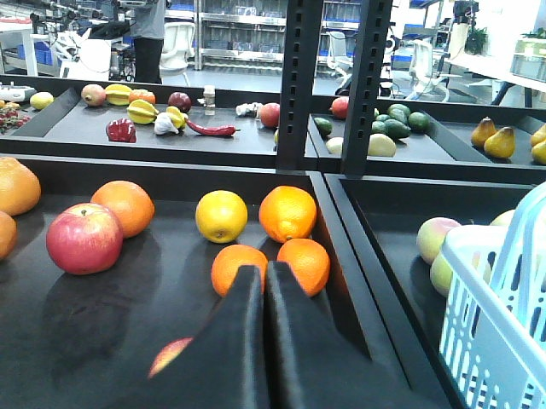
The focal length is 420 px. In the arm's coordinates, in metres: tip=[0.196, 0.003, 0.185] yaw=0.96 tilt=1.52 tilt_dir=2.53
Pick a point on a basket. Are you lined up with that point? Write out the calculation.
Basket: pixel (493, 332)
Where the gripper would land if it went straight down: below the picture
Gap right in the picture ≈ 0.209 m
Gap up in the picture ≈ 0.169 m
Picture right, in the arm's axes = (cos(yaw), sin(yaw)) = (cos(0.96), sin(0.96)) = (0.574, 0.819)
Picture up, in the arm's axes = (-sin(yaw), cos(yaw)) = (-0.819, 0.574)
Move = gap right · picture right + gap up · picture up = 0.209 · (0.574, 0.819) + 0.169 · (-0.819, 0.574) = (-0.018, 0.268) m
Goal = tip + move = (0.196, 0.003) + (-0.018, 0.268) = (0.178, 0.271) m
Length of the move = √((-0.018)² + 0.268²) = 0.269 m
Lined up (within 0.02 m)? 0.269 ≥ 0.02, so no
